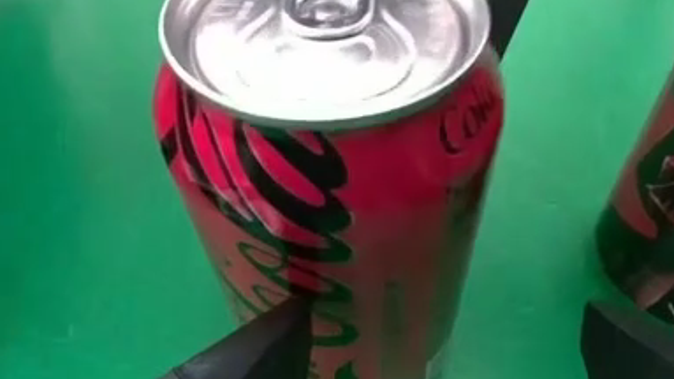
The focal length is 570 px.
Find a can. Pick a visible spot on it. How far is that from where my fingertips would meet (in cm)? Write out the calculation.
Where the fingertips would meet: at (448, 323), depth: about 11.0 cm
Can: at (329, 97), depth: about 8.4 cm
Forward = object depth - fingertip depth = 8.4 - 11.0 = -2.6 cm
Right of the fingertips: about -2.0 cm
Down from the fingertips: about -3.8 cm
Total distance = sqrt(forward^2 + right^2 + down^2) = sqrt((-2.6)^2 + (-2.0)^2 + (-3.8)^2) = 5.0 cm
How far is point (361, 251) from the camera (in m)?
0.098
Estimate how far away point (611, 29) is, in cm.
30.3
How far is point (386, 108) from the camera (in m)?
0.083
